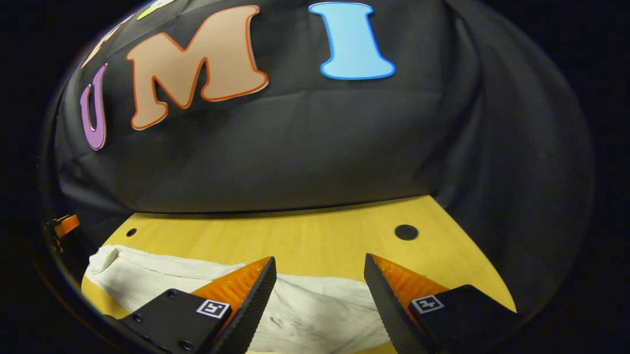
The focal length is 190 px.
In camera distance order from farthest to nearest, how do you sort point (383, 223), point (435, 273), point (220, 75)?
1. point (383, 223)
2. point (220, 75)
3. point (435, 273)

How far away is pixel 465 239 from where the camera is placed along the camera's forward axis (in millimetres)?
289

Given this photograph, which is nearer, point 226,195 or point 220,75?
point 220,75

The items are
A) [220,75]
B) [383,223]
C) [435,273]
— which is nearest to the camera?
[435,273]

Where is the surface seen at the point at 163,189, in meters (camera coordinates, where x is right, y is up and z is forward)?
(-0.450, -0.040, 0.422)

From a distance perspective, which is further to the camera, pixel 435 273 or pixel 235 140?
pixel 235 140

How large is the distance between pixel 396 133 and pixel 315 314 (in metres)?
0.421

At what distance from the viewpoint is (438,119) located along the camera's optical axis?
367mm

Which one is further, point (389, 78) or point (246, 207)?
point (246, 207)

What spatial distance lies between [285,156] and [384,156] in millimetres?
221

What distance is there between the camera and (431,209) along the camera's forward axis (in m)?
0.413

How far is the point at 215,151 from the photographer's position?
0.387 metres

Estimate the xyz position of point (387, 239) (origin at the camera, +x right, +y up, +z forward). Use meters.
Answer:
(0.148, -0.145, 0.346)

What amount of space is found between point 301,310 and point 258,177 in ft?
1.061

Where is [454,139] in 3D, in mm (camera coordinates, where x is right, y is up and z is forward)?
(371, 118, 391)

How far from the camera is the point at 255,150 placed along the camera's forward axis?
0.391 meters

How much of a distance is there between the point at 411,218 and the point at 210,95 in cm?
55.7

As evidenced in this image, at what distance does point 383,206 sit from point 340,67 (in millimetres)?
388

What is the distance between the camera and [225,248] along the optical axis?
35.9 centimetres

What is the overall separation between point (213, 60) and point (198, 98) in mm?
103

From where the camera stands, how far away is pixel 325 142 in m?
0.390

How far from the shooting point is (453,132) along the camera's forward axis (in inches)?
15.04

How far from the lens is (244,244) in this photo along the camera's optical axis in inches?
14.68
